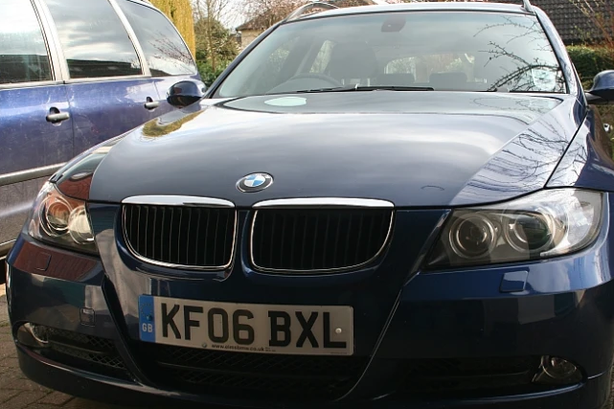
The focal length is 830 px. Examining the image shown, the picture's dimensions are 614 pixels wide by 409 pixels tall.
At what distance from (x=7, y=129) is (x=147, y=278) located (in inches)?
104

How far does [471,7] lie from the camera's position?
4.23m

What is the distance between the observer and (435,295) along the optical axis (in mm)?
2140

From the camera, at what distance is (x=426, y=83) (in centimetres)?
358

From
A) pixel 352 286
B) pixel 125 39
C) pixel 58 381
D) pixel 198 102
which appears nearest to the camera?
pixel 352 286

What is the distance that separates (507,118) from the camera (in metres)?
2.87

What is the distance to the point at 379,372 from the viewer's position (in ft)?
7.16

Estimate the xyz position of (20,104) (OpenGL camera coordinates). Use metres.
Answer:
(-1.62, 0.56, -4.75)

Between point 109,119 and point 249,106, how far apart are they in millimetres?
2287

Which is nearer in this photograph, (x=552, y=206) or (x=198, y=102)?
(x=552, y=206)

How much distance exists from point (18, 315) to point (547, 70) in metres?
2.36

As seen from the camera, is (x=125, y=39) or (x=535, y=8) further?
(x=125, y=39)

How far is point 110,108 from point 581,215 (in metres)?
3.86

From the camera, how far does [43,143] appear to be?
4870mm

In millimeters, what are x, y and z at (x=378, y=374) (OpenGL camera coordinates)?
(190, -451, -2183)

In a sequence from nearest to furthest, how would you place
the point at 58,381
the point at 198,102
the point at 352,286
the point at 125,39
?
the point at 352,286
the point at 58,381
the point at 198,102
the point at 125,39

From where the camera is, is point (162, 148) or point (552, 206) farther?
point (162, 148)

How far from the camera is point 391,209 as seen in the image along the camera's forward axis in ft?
7.31

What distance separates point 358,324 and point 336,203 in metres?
0.33

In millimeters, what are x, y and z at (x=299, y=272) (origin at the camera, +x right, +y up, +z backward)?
(-20, -183, -2228)

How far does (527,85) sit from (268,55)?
1.39 m

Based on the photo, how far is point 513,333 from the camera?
2.14 meters

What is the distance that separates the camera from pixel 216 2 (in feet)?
126
